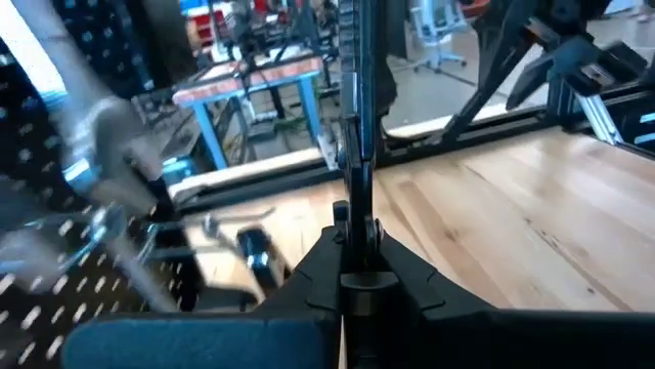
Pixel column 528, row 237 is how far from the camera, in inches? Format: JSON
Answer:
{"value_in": 15.2}
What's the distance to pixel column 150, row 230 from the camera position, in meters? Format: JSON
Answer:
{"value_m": 0.307}
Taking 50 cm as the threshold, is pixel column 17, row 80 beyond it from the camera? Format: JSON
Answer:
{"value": false}
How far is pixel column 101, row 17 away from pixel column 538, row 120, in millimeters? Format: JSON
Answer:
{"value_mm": 681}
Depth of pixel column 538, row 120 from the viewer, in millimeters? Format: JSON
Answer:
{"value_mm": 621}
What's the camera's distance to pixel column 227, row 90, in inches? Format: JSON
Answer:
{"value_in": 73.9}
